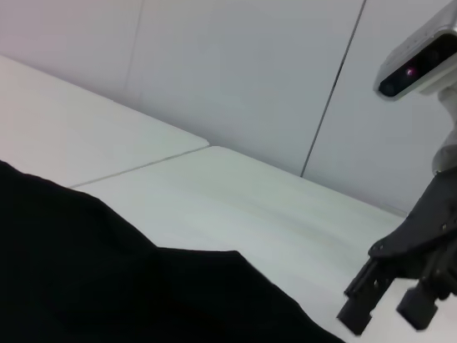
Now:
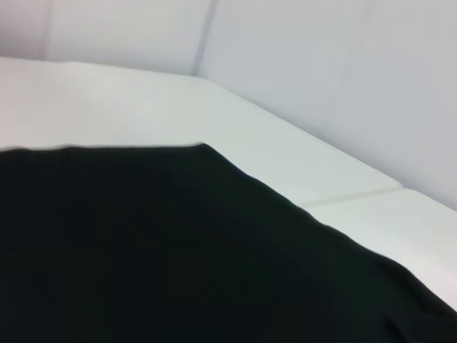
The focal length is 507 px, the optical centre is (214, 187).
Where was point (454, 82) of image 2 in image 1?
[243, 27]
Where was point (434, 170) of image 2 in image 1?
[238, 123]
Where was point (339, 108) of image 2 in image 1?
[134, 66]
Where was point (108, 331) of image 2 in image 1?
out of view
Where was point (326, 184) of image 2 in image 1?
[123, 153]
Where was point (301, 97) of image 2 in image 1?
[91, 57]
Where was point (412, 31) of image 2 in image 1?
out of view
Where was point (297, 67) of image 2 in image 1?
[80, 22]
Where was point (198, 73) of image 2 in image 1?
out of view
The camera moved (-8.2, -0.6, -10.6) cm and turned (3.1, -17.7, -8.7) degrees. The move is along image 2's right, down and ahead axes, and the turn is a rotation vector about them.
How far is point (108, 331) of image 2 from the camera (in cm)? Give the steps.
In image 1: out of view, so can't triangulate
Depth ≈ 37.1 cm
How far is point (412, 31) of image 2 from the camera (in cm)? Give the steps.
In image 1: out of view, so can't triangulate
Depth ≈ 96.3 cm
